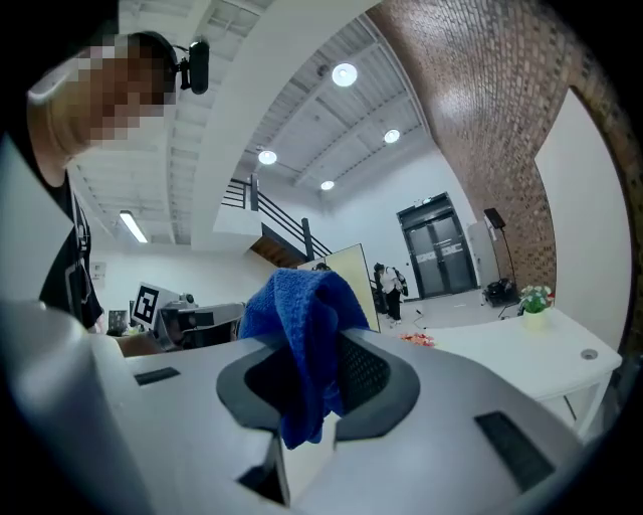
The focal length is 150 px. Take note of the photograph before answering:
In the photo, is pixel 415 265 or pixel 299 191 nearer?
pixel 415 265

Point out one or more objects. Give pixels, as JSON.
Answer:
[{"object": "cloth", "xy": [301, 322]}]

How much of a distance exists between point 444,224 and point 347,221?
387.5 cm

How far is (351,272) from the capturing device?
2862 millimetres

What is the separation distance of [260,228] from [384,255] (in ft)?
14.56

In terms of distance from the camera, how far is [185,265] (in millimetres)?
3043

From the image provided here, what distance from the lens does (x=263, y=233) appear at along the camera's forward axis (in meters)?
3.62

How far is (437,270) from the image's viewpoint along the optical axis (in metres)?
4.33

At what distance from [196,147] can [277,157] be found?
4666mm

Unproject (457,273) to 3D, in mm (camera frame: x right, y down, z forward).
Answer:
(4330, 621, 3866)

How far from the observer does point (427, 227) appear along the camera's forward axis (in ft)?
15.03

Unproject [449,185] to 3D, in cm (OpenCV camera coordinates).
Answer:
(422.8, -225.2, 388.9)

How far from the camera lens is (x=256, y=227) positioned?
3255 millimetres

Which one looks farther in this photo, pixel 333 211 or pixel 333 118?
pixel 333 211

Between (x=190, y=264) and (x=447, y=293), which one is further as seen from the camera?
(x=447, y=293)

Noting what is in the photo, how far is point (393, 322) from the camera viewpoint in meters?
3.31

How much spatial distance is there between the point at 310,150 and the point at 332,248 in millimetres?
4208

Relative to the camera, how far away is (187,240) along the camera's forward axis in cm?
313.3
